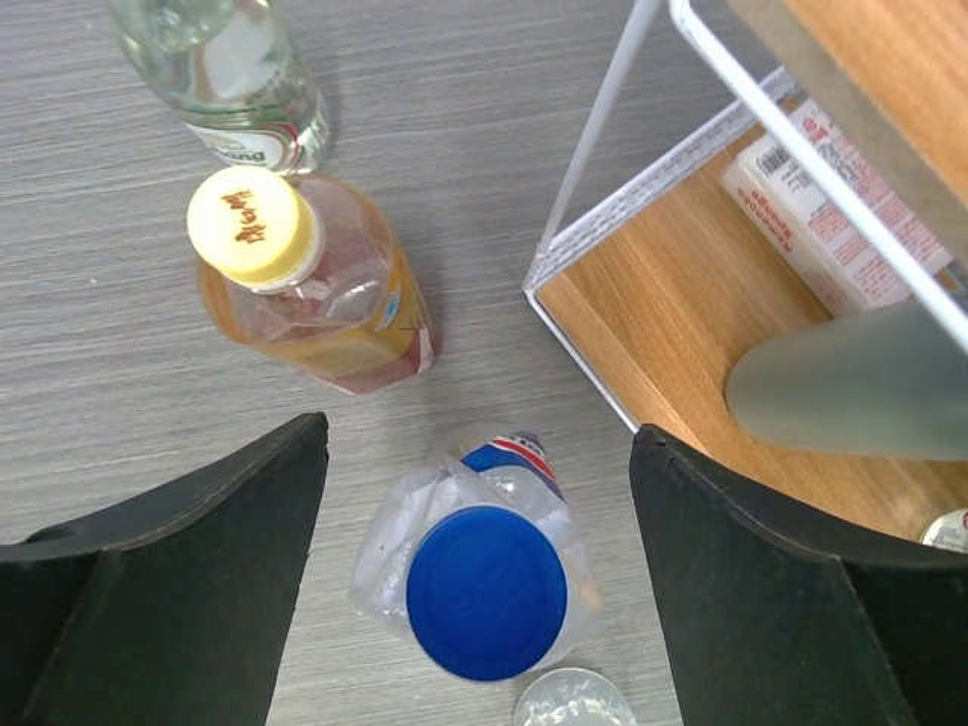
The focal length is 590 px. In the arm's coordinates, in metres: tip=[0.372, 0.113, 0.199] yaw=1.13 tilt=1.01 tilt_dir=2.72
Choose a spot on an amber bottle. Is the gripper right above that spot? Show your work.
Amber bottle: pixel (341, 310)
Spot straight below the gripper: (489, 440)
Offset right in the picture: about -0.044 m
Offset up in the picture: about 0.040 m
Picture right, in the arm's axes = (cos(yaw), sin(yaw)) = (cos(1.13), sin(1.13)) = (0.427, 0.904)
Picture up, in the arm's axes = (-sin(yaw), cos(yaw)) = (-0.904, 0.427)
Move = offset right * picture right + offset up * picture up = -0.044 * (0.427, 0.904) + 0.040 * (-0.904, 0.427) = (-0.055, -0.023) m
New position = tip + move = (0.372, 0.113) + (-0.055, -0.023) = (0.317, 0.090) m
Length of the move = sqrt((-0.055)^2 + (-0.023)^2) = 0.060 m
Lined up (within 0.02 m)? 0.060 >= 0.02, so no
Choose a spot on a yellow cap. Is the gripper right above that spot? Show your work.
Yellow cap: pixel (250, 227)
Spot straight below the gripper: (489, 440)
Offset right in the picture: about -0.058 m
Offset up in the picture: about 0.053 m
Picture right, in the arm's axes = (cos(yaw), sin(yaw)) = (cos(1.13), sin(1.13)) = (0.427, 0.904)
Picture up, in the arm's axes = (-sin(yaw), cos(yaw)) = (-0.904, 0.427)
Move = offset right * picture right + offset up * picture up = -0.058 * (0.427, 0.904) + 0.053 * (-0.904, 0.427) = (-0.073, -0.030) m
New position = tip + move = (0.372, 0.113) + (-0.073, -0.030) = (0.299, 0.083) m
Length of the move = sqrt((-0.073)^2 + (-0.030)^2) = 0.079 m
Lined up (within 0.02 m)? 0.079 >= 0.02, so no
